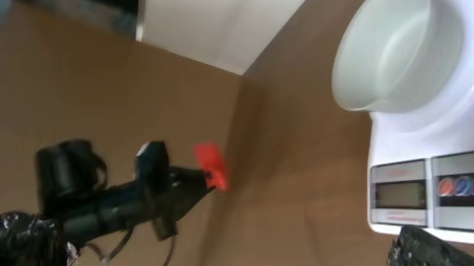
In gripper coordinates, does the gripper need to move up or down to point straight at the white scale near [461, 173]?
down
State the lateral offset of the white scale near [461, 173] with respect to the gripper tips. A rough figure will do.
16 centimetres right
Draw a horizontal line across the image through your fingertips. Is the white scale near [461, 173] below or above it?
above
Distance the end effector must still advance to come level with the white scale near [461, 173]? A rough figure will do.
14 centimetres
